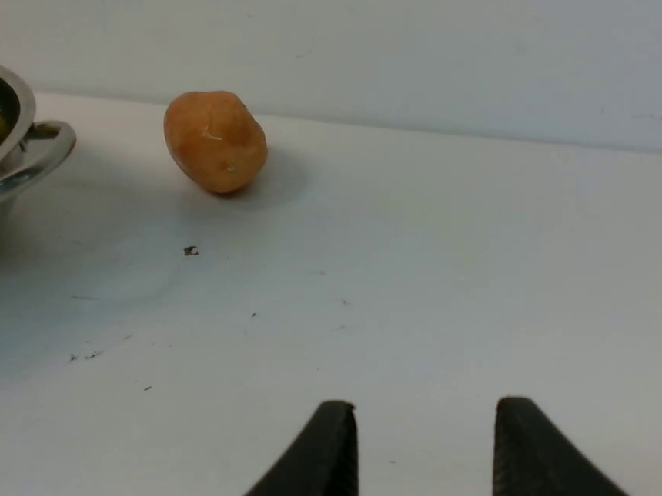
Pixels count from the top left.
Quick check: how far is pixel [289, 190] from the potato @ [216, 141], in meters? 0.067
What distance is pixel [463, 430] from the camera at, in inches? 12.2
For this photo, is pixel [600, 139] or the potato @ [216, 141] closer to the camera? potato @ [216, 141]
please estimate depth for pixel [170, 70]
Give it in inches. 23.6
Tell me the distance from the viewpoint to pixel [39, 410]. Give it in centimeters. 32.5
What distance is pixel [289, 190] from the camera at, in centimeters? 49.1
